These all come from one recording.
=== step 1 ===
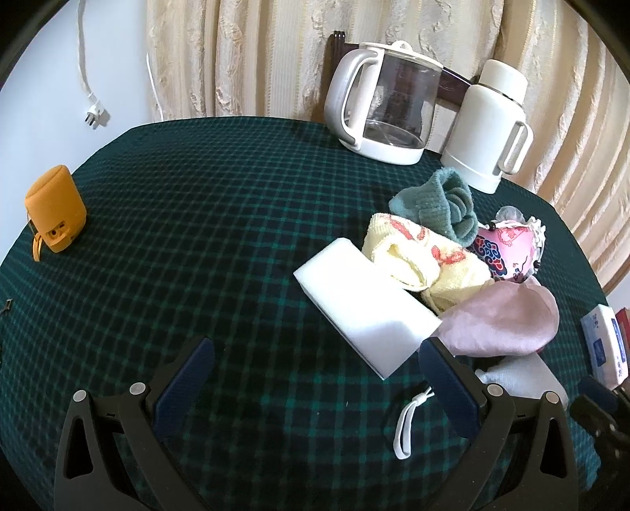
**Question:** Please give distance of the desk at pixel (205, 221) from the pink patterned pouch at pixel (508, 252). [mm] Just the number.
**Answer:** 283

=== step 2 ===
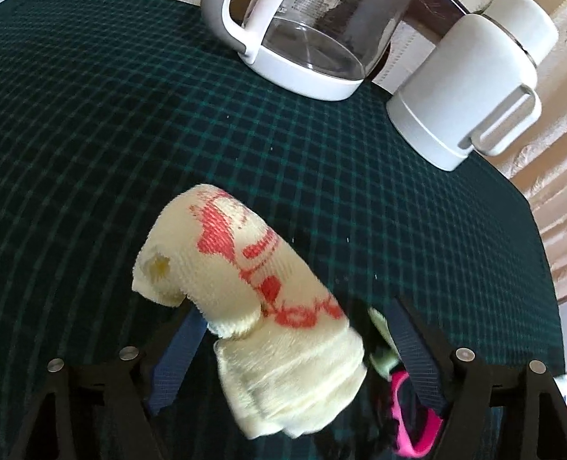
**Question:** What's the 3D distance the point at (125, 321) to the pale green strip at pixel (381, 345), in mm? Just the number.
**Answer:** 143

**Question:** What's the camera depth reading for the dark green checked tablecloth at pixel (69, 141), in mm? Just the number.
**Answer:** 136

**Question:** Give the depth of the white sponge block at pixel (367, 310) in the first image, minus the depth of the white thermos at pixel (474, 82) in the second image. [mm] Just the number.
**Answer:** -76

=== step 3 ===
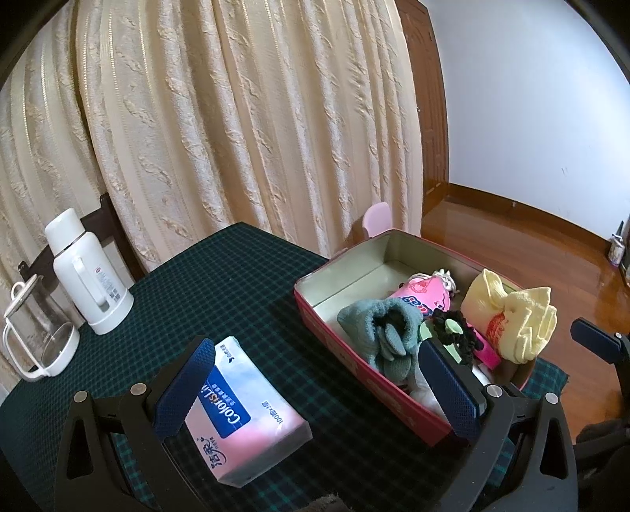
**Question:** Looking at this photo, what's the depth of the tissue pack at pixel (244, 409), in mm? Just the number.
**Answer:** 162

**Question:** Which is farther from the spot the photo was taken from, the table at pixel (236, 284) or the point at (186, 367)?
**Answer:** table at pixel (236, 284)

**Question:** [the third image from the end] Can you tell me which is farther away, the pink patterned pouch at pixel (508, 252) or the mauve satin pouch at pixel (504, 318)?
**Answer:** pink patterned pouch

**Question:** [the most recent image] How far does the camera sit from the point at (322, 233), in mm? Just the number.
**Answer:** 921

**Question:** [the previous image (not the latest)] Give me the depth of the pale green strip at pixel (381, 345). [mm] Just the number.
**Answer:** 155

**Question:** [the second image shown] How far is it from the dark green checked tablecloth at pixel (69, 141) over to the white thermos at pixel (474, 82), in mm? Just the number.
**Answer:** 353

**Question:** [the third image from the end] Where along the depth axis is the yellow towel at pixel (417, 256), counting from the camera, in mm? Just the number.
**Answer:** 163

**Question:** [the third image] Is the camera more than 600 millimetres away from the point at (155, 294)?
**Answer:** no

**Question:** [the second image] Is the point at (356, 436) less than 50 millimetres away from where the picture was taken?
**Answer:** no

